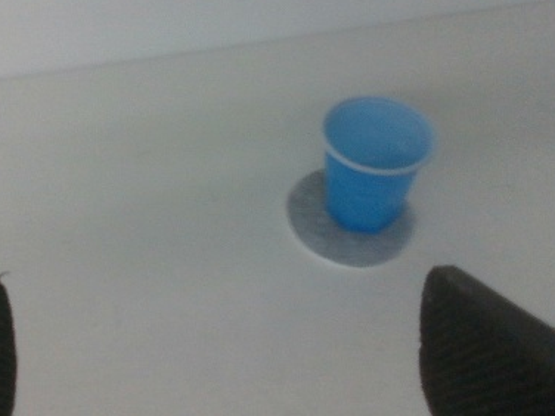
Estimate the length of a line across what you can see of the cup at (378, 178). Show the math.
Physical size ≈ 9.1 cm
Edge pixels: (378, 98), (378, 232)
Size in the image = 232 - 98 = 134 px
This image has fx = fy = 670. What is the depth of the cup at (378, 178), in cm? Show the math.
Depth = focal length · physical size / size in the image = 670 · 9.1 / 134 = 45.5 cm
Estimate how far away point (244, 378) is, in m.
0.389
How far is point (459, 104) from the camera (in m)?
0.546
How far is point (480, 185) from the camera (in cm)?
48.2
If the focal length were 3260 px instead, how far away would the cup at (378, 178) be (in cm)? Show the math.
Depth = focal length · physical size / size in the image = 3260 · 9.1 / 134 = 221.4 cm
